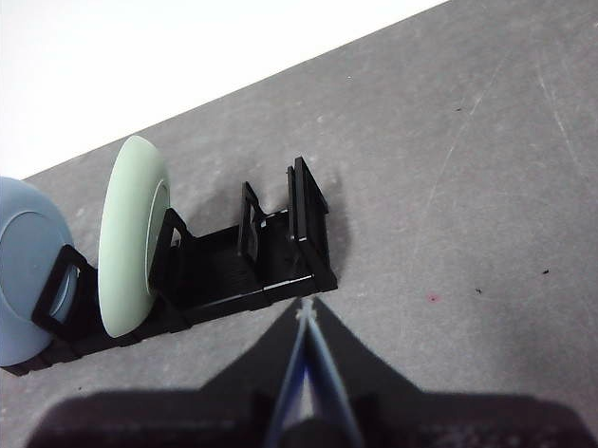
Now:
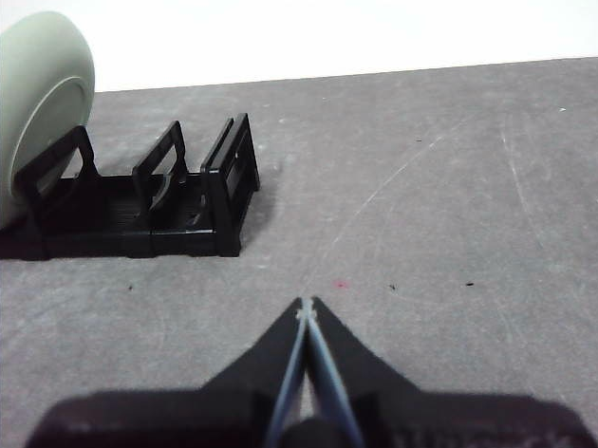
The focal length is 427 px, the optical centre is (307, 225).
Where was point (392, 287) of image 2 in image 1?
[478, 290]
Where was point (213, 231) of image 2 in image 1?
[311, 275]
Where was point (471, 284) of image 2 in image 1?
[546, 271]
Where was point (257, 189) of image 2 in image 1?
[327, 211]
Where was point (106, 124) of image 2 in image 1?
[168, 169]
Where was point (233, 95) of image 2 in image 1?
[263, 98]
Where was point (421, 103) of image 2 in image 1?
[449, 57]
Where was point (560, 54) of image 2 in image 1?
out of view
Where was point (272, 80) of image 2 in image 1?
[292, 65]
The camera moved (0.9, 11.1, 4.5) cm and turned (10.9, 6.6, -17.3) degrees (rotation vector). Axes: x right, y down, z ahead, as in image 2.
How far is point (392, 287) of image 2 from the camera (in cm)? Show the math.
Same point in image 1: (478, 290)
Lens distortion: small
Corrected for the turn = (478, 290) rotated by (-10.9, -6.6, 17.3) degrees = (392, 414)
Disparity in y = 414 - 287 = 127 px
Pixels from centre = 414 - 225 = 189 px
Depth = (focal length · move down - pixels from centre · move ahead) / disparity = (427 · 11.1 - 189 · 4.5) / 127 = (4739.7 - 850.5) / 127 = 3889.2 / 127 = 30.6 cm
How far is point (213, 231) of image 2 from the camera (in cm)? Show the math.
Same point in image 1: (311, 275)
Lens distortion: small
Corrected for the turn = (311, 275) rotated by (-10.9, -6.6, 17.3) degrees = (233, 351)
Disparity in y = 351 - 231 = 120 px
Pixels from centre = 351 - 225 = 126 px
Depth = (focal length · move down - pixels from centre · move ahead) / disparity = (427 · 11.1 - 126 · 4.5) / 120 = (4739.7 - 567) / 120 = 4172.7 / 120 = 34.8 cm
